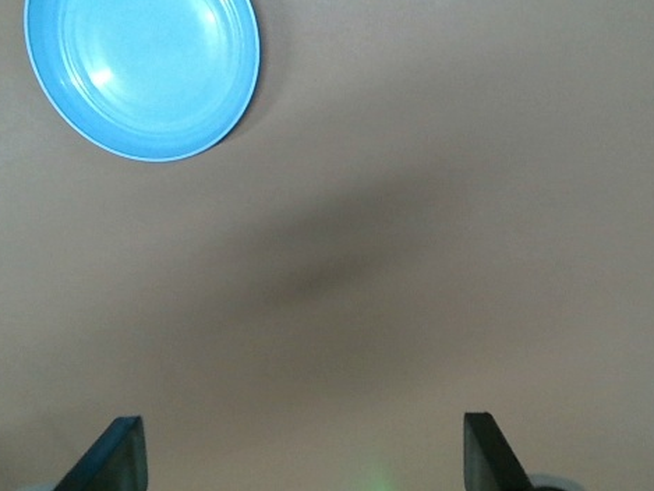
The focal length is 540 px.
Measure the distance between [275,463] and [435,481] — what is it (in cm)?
18.7

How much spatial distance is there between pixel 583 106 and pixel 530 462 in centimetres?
39.5

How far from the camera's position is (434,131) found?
47.2 cm

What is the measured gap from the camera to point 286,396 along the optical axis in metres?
0.60

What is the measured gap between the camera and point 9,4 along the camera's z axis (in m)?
0.46

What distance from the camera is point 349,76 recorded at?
45.9 cm

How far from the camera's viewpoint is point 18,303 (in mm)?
579

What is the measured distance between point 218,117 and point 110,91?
0.10m

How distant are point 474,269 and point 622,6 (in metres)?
0.26

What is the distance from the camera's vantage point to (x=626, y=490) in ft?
2.01

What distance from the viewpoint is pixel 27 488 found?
2.257 ft

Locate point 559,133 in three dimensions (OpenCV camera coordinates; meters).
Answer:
(0.204, -0.098, 0.462)

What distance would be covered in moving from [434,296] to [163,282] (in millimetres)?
273

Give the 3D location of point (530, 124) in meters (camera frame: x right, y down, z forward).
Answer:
(0.178, -0.105, 0.462)

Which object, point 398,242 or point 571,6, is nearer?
point 571,6

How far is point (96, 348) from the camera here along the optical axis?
594 mm

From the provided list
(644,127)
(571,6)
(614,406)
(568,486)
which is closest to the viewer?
(571,6)

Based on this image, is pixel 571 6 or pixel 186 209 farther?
pixel 186 209

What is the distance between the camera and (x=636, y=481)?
0.61 metres

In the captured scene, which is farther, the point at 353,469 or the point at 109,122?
the point at 353,469

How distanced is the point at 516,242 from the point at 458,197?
0.238ft

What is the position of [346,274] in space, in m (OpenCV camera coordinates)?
(0.020, 0.028, 0.533)

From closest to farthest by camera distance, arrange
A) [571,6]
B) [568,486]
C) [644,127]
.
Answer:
[571,6] → [644,127] → [568,486]
